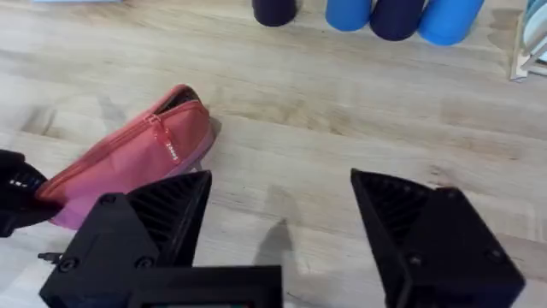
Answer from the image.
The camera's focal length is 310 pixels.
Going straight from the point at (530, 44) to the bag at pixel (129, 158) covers 555mm.
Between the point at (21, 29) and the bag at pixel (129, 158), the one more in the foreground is the bag at pixel (129, 158).
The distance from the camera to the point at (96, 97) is 498mm.
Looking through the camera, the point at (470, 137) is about 428mm away.
